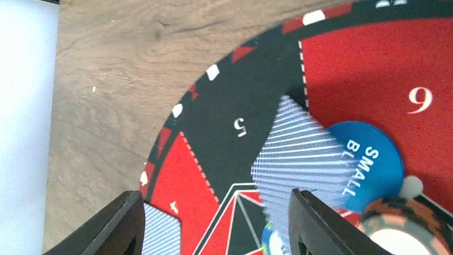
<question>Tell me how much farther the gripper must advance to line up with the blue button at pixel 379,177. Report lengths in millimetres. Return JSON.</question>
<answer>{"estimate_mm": 48}</answer>
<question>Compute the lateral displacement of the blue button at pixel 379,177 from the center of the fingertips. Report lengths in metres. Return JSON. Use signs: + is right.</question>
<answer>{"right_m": 0.084}</answer>
